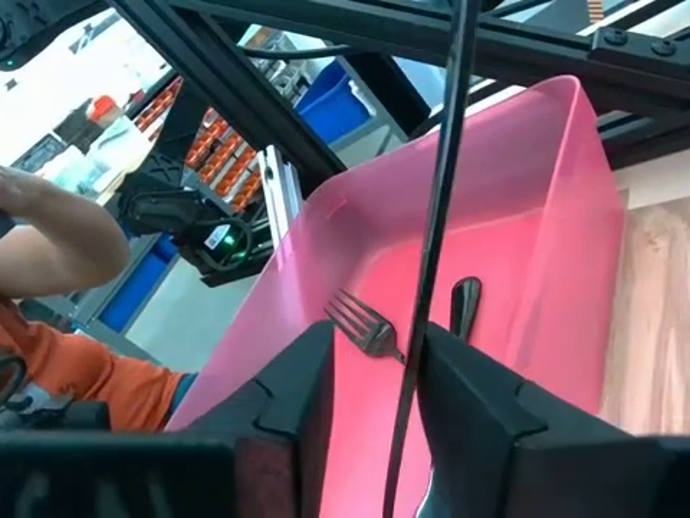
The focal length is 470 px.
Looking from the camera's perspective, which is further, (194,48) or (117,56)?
(117,56)

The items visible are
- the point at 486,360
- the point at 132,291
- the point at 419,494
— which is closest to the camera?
the point at 486,360

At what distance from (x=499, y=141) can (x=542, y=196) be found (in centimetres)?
3.8

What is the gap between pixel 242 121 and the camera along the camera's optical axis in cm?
32.1

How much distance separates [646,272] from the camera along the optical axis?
18.5 centimetres

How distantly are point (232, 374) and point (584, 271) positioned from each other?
7.06 inches

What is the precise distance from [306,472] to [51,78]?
134.41 inches

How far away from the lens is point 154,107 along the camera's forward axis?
8.558ft

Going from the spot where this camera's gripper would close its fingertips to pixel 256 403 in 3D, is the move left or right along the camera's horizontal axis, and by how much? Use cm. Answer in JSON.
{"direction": "left", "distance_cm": 2.0}

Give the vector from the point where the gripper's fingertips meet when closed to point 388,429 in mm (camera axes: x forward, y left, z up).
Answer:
(111, -13, -62)

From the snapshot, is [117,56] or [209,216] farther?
[117,56]

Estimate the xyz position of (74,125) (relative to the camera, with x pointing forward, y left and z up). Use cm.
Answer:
(245.9, 146.5, 71.8)

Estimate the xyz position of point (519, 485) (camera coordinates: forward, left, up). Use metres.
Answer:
(0.058, -0.022, -0.028)

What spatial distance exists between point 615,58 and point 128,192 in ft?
1.419

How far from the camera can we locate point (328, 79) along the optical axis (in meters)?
2.150

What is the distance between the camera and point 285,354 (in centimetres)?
8.5

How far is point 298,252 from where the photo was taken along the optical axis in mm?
298

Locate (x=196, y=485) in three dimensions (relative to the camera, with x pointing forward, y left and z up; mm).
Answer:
(34, 11, -17)

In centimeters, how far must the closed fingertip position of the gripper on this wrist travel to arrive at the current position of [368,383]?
14.9

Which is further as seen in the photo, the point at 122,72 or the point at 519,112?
the point at 122,72

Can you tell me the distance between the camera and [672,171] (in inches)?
8.17

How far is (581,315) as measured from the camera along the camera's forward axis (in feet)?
0.533

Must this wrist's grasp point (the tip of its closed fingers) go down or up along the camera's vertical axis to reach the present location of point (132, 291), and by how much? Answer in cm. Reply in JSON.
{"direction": "down", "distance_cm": 14.4}

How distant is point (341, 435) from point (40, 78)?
331.0 centimetres

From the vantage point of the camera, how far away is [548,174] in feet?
0.767

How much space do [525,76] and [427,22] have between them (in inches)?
2.02

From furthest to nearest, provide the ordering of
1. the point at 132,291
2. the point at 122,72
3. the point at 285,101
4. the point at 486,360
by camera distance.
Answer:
the point at 122,72
the point at 132,291
the point at 285,101
the point at 486,360
